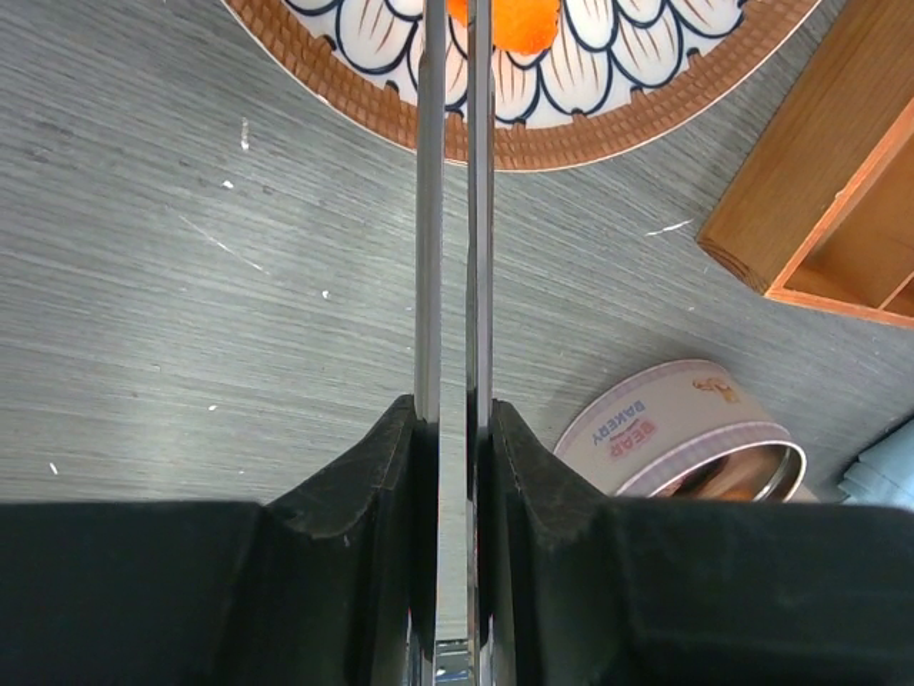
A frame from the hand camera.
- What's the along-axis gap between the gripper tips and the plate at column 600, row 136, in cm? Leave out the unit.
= 8.4
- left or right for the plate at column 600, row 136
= right
